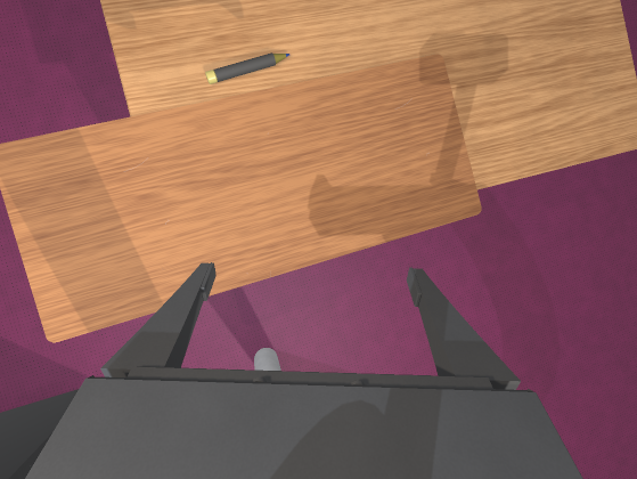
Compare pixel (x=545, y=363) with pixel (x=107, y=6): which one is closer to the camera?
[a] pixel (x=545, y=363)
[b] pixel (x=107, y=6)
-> b
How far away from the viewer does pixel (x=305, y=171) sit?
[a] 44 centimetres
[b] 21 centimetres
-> a
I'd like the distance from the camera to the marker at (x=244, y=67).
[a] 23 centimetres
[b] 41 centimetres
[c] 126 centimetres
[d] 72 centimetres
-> b
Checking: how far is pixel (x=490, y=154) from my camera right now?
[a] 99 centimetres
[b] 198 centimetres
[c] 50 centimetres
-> c
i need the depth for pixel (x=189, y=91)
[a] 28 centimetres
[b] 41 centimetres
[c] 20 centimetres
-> b
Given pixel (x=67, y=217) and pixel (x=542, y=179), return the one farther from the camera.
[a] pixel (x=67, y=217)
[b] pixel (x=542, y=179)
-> b
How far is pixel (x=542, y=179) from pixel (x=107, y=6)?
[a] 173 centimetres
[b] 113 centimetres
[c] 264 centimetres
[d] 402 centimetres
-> a
